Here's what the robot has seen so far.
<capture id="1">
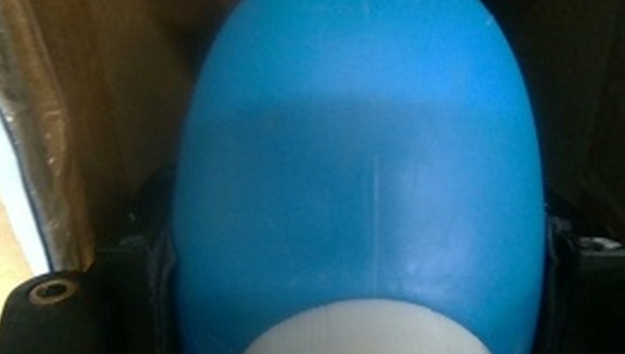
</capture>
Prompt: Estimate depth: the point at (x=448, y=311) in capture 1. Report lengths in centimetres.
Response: Approximately 7.0 centimetres.

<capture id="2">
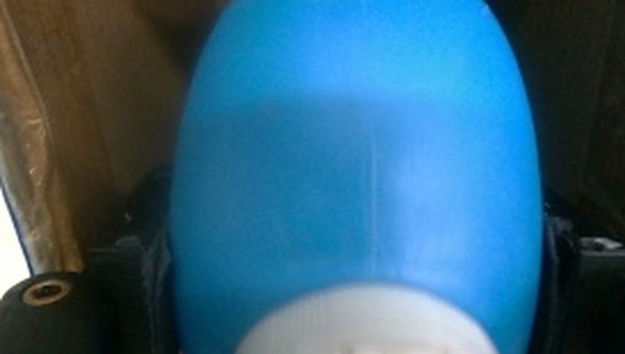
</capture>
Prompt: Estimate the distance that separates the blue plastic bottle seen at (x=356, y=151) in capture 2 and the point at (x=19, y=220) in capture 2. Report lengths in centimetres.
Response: Approximately 5.0 centimetres.

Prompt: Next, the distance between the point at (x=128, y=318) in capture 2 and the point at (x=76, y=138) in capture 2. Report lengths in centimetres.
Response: Approximately 3.1 centimetres.

